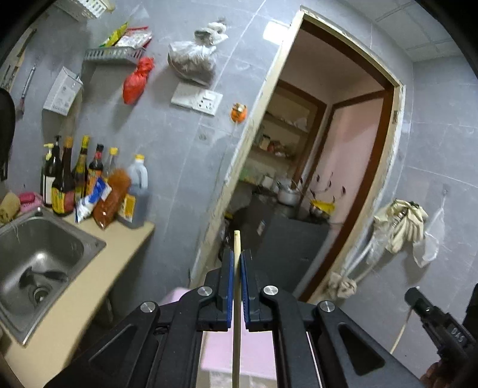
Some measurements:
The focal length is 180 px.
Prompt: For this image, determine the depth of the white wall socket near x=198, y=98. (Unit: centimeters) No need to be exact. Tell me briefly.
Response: The distance from the camera to the white wall socket near x=198, y=98 is 55 centimeters.

